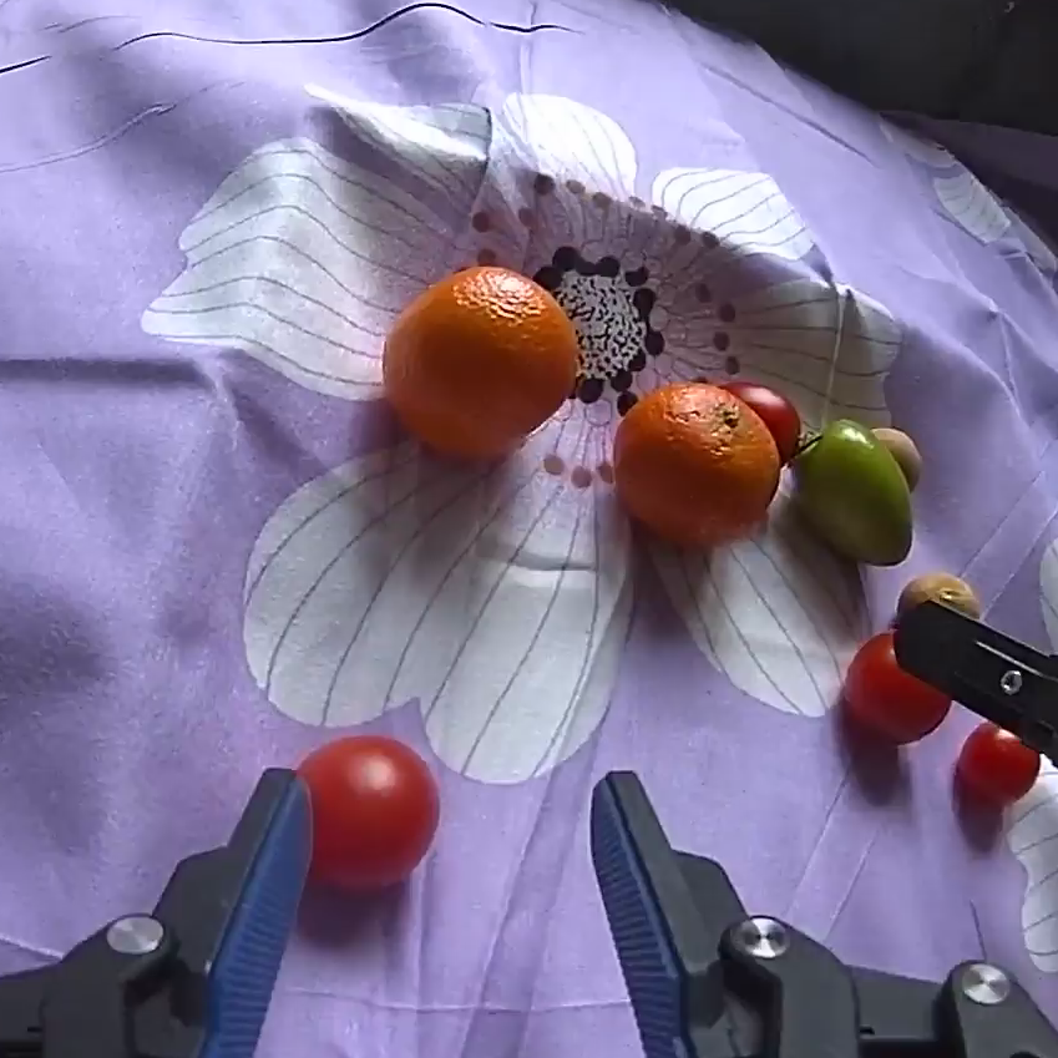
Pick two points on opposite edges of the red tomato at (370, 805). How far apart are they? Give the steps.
True size ~ 2.8 cm
Endpoints: (362, 735), (380, 890)
Size in pixels = sqrt((380 - 362)**2 + (890 - 735)**2) = 156 px
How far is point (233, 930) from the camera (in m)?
0.078
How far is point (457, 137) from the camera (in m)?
0.204
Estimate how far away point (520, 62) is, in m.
0.269
